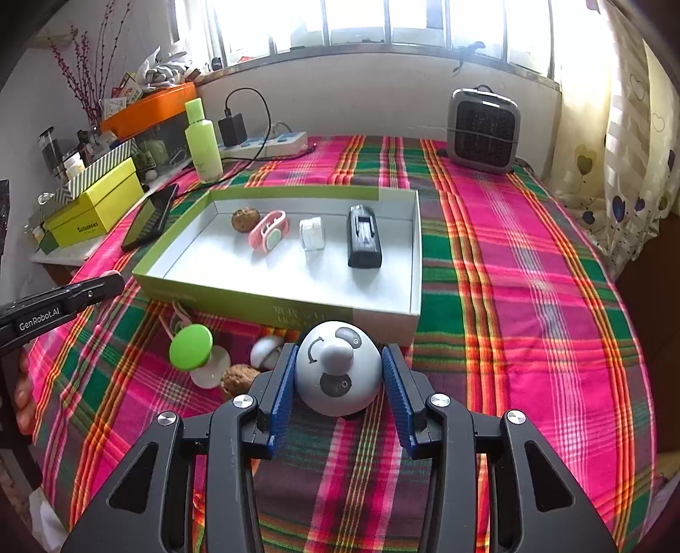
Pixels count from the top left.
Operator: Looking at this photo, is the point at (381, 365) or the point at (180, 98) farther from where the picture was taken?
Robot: point at (180, 98)
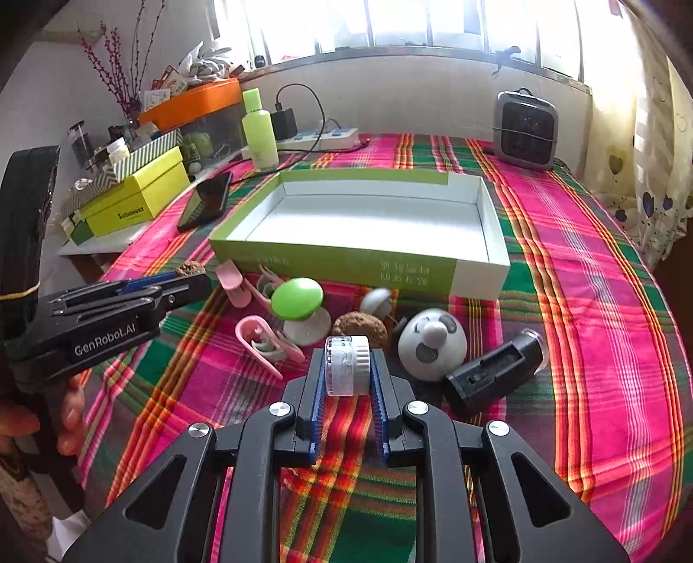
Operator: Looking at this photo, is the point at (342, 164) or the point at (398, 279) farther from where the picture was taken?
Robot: point at (342, 164)
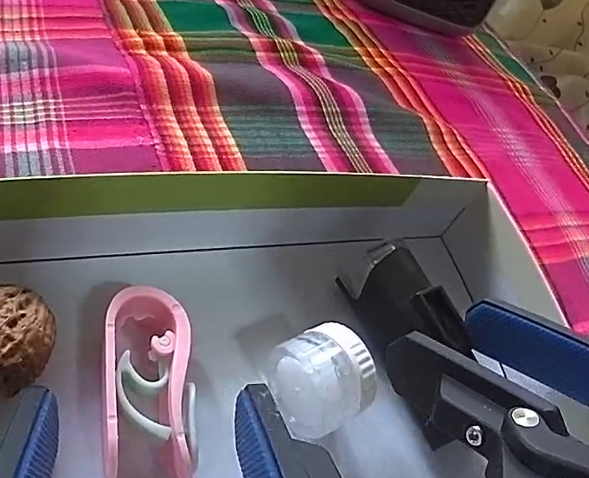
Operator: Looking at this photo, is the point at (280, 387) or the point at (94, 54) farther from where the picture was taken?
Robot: point at (94, 54)
